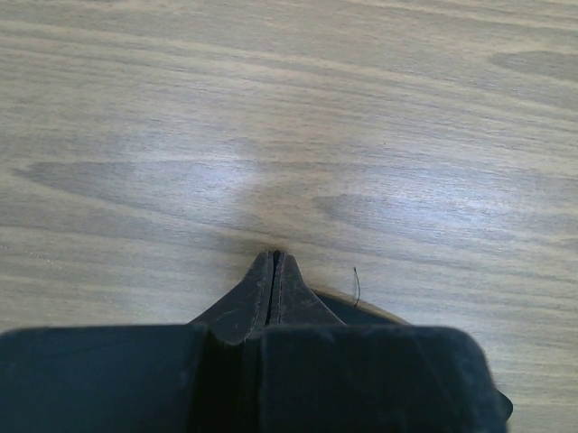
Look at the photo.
distance camera pixel [170, 15]
No need to be exact. -> 5in.
What's the distance from my viewpoint to pixel [307, 49]? No need to be exact. -> 5in.
Let me check the distance from pixel [307, 49] to pixel [271, 253]. No need to be exact. -> 3in.
